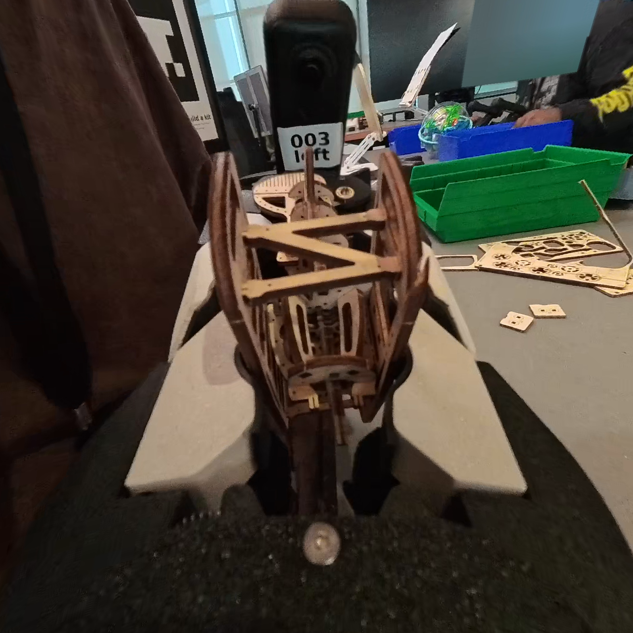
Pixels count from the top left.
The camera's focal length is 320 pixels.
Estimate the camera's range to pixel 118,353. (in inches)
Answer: about 7.9 in
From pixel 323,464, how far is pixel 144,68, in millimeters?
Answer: about 318 mm
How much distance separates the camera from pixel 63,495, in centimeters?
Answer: about 6.1 cm
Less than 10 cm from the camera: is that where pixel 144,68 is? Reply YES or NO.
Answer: NO
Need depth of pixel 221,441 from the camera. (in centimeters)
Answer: about 7.0 cm
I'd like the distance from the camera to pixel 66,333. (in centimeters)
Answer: about 17.2 cm
